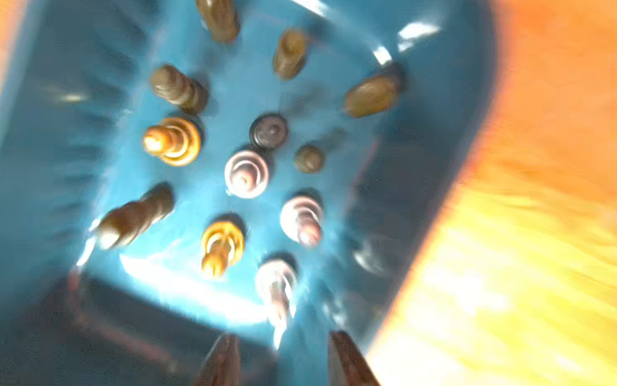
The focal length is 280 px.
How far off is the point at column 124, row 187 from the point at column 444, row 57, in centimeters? 18.1
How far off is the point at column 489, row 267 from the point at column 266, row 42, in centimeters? 19.7
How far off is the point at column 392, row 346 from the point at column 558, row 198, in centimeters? 14.2
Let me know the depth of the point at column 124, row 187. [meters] 0.155
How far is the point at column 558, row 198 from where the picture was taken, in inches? 7.8
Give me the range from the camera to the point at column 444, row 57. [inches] 5.2
